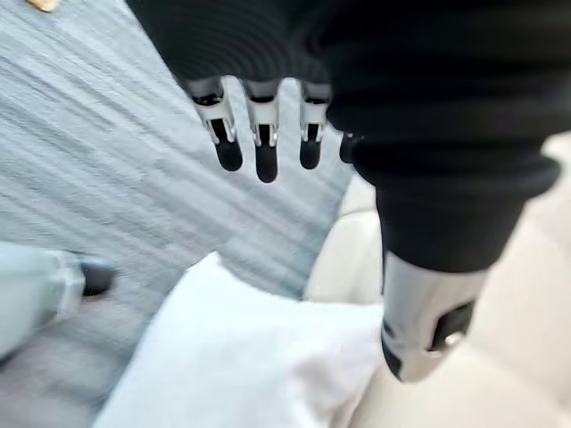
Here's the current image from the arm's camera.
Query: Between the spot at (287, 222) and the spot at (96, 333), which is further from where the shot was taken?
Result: spot at (287, 222)
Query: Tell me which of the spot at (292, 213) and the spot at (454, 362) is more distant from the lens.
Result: spot at (292, 213)
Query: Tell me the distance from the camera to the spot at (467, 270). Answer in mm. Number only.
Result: 65
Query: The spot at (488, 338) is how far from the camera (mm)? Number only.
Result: 270
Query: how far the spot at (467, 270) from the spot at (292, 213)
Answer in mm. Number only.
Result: 579
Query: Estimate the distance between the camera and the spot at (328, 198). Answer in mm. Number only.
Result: 700
